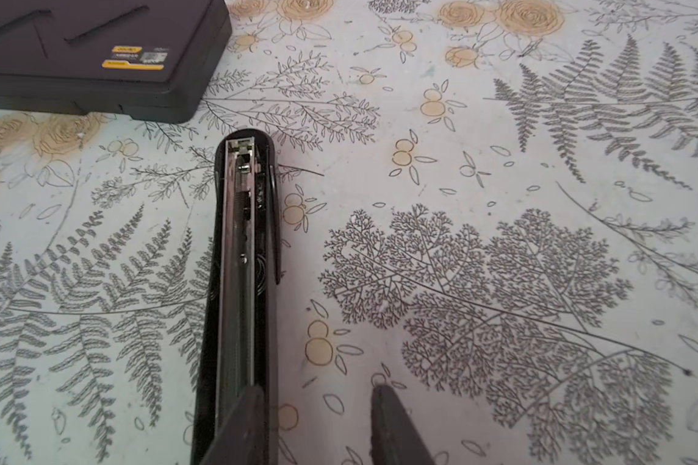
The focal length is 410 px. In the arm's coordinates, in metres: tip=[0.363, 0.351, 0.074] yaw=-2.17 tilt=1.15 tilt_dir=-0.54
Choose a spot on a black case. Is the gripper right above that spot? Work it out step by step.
Black case: pixel (36, 55)
Going straight down, the gripper lands at: (335, 449)
Gap right in the image ≈ -0.173 m
Gap up in the image ≈ 0.193 m
Image right, in the arm's axes = (cos(yaw), sin(yaw)) = (cos(-2.17), sin(-2.17)) = (-0.564, -0.826)
Image up, in the arm's axes = (-sin(yaw), cos(yaw)) = (0.826, -0.564)
Move = gap right × image right + gap up × image up = -0.173 × (-0.564, -0.826) + 0.193 × (0.826, -0.564) = (0.257, 0.034) m
Goal = tip + move = (0.363, 0.351) + (0.257, 0.034) = (0.620, 0.385) m
Length of the move = √(0.257² + 0.034²) = 0.259 m
Lined up (within 0.02 m)? 0.259 ≥ 0.02, so no
